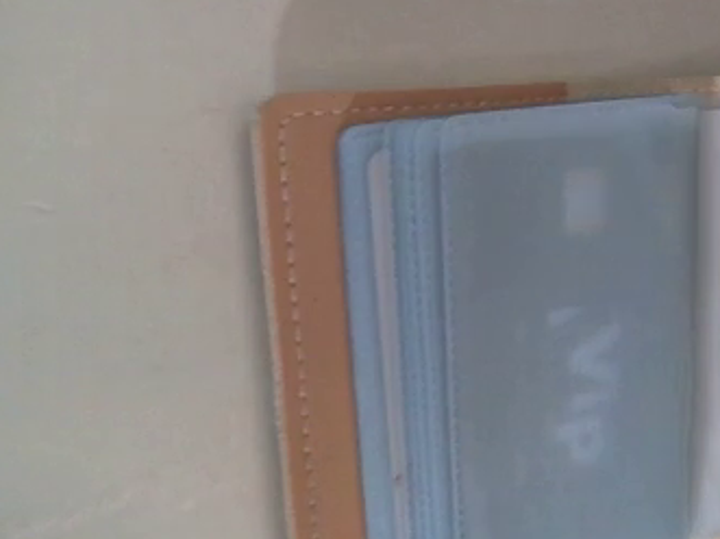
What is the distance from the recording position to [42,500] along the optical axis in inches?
4.69

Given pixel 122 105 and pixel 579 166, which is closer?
pixel 122 105

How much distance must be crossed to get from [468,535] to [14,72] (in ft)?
0.318

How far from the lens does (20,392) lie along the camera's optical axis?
0.380 feet

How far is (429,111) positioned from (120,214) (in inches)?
1.98

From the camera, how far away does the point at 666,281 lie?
0.150 meters

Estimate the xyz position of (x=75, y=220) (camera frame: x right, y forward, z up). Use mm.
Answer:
(-38, 116, 6)

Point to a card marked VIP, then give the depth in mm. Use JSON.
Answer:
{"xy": [568, 379], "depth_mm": 143}

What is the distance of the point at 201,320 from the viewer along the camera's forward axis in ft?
0.413

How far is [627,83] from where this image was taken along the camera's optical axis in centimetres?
15.7

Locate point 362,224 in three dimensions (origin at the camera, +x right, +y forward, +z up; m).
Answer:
(0.000, 0.127, 0.007)

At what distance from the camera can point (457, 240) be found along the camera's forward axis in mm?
130

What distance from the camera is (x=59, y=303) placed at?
0.382 feet

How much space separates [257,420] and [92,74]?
5.6 centimetres

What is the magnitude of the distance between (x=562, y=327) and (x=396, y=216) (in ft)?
0.118

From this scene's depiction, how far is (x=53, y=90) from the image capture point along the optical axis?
0.368 feet

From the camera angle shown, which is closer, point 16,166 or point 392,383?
point 16,166
